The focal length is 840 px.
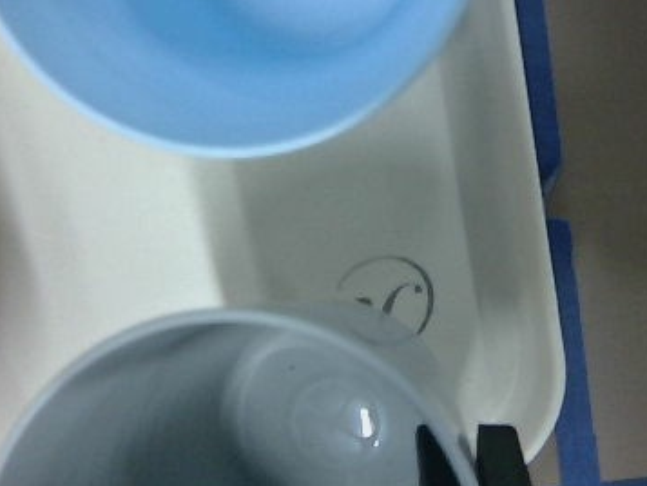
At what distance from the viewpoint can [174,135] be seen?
0.132 metres

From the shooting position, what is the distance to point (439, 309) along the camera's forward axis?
21.6 centimetres

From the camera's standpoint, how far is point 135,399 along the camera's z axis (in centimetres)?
17.5

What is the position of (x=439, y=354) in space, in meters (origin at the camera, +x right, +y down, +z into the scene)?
(0.030, 0.029, 0.219)

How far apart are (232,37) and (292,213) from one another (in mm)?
48

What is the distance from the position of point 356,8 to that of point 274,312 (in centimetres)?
7.6

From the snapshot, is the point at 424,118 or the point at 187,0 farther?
the point at 424,118

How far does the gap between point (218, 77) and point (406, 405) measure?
96 mm

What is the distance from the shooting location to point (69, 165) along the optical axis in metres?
0.217

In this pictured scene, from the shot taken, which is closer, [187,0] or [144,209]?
[187,0]

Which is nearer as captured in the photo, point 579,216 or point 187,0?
point 187,0

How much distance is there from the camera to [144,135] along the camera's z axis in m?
0.129

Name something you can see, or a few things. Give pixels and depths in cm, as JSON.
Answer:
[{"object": "pale grey IKEA cup", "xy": [160, 461], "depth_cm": 18.7}]

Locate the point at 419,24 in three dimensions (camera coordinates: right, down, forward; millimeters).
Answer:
(16, -37, 138)

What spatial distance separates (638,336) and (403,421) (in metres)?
0.065

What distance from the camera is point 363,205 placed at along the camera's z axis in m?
0.212

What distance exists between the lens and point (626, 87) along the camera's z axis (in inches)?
7.81

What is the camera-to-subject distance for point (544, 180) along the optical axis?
20.7cm
